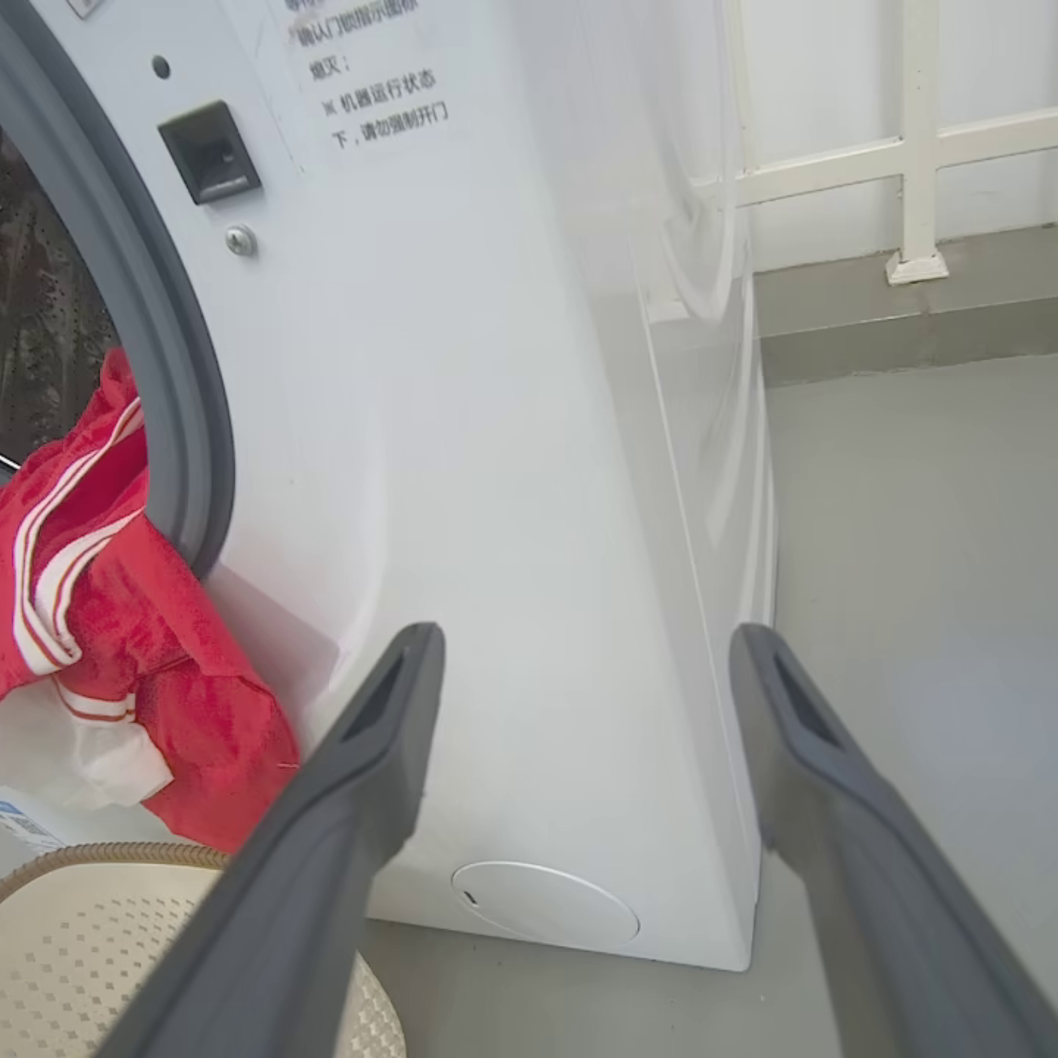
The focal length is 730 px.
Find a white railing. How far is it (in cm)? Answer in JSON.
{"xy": [919, 146], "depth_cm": 72.7}
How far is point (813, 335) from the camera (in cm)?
78.9
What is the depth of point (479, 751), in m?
0.280
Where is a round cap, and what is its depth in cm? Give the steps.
Pixel: (547, 900)
Opposite edges: (452, 886), (640, 924)
Size in pixels = √((640 - 452)² + (924 - 886)²) = 192 px
True size ≈ 9.9 cm
Distance = focal length × true size / size in pixels = 730 × 9.9 / 192 = 37.6 cm
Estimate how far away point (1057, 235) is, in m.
0.804
